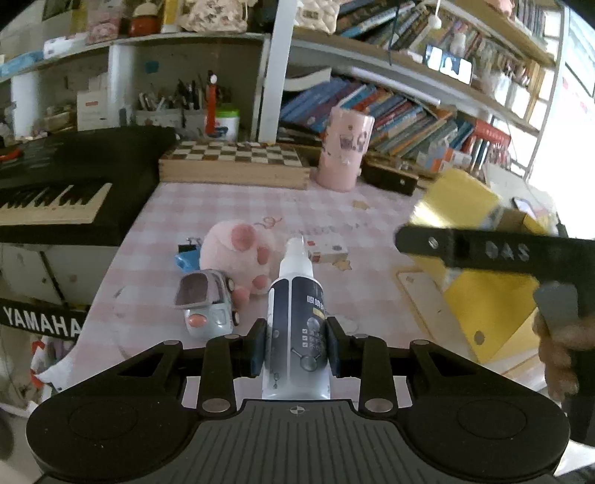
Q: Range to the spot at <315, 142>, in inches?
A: Roughly 26 inches.
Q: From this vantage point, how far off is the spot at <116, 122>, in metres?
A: Roughly 0.56 metres.
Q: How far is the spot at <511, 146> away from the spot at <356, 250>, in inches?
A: Roughly 38 inches.
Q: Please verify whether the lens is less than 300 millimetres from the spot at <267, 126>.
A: No.
